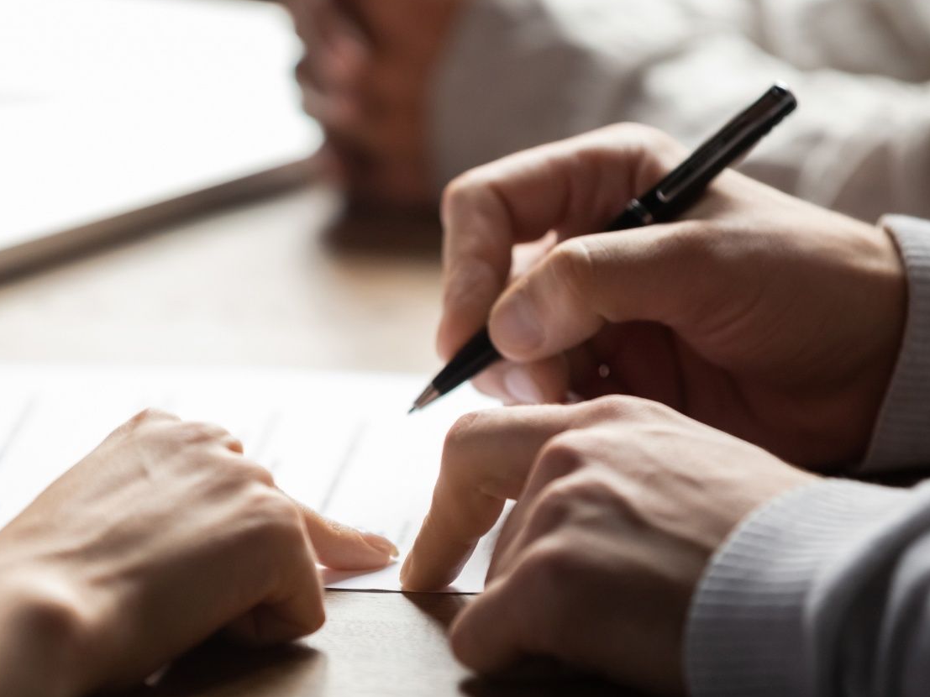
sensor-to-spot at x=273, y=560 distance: 54 centimetres
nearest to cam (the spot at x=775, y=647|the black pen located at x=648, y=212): the spot at x=775, y=647
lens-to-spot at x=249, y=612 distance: 55 centimetres
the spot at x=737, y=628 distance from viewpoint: 51 centimetres
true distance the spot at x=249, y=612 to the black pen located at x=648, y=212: 18 centimetres
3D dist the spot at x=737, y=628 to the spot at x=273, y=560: 11 centimetres
